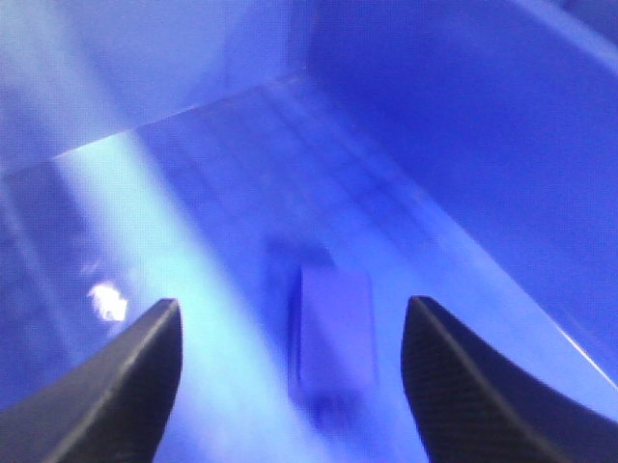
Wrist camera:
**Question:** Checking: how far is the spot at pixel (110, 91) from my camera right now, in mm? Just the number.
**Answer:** 367

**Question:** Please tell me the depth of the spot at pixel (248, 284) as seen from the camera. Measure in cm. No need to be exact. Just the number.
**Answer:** 35

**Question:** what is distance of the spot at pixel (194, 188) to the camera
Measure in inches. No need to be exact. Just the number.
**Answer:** 16

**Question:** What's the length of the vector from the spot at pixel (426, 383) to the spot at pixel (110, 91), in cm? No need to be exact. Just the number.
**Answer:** 34

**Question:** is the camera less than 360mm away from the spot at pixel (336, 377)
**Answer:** Yes

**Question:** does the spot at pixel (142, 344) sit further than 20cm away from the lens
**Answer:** No

